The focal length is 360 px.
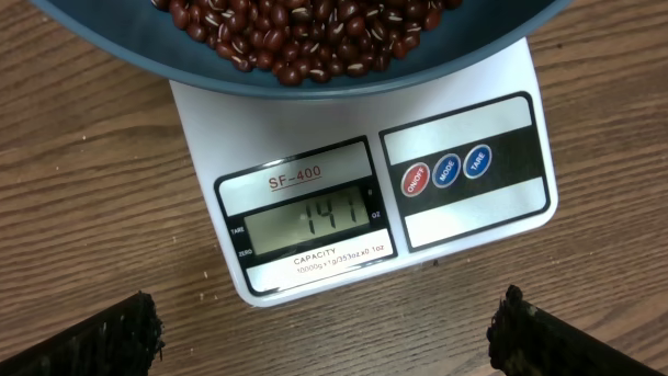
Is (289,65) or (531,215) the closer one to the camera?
(289,65)

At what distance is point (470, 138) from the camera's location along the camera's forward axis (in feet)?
0.511

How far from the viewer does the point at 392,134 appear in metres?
0.154

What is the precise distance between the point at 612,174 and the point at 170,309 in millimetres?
231

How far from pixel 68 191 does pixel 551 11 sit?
0.201 meters

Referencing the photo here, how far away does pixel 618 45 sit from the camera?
178 millimetres

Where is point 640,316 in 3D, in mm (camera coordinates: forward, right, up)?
(180, 157, -66)

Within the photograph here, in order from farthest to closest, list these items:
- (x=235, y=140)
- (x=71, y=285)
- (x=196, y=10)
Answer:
(x=71, y=285), (x=235, y=140), (x=196, y=10)

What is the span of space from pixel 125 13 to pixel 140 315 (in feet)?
0.289

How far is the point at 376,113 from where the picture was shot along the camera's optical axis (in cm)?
15.2

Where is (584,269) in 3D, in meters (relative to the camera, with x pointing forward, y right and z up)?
(0.179, 0.127, -0.041)

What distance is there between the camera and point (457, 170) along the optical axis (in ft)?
0.516

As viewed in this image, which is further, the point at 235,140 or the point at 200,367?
the point at 200,367

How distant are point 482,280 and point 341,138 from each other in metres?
0.101

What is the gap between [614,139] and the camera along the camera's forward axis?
17.8 centimetres

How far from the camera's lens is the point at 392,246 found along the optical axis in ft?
0.526

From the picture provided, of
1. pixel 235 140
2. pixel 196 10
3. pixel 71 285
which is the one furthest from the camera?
pixel 71 285

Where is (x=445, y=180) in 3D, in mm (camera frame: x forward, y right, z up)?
(158, 50, 3)

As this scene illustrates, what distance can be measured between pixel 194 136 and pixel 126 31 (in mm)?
59

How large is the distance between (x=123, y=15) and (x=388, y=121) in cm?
10.1

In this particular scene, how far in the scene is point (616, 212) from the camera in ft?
0.588

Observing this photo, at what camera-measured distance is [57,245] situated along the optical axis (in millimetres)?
170

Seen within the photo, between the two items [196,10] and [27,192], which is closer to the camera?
[196,10]
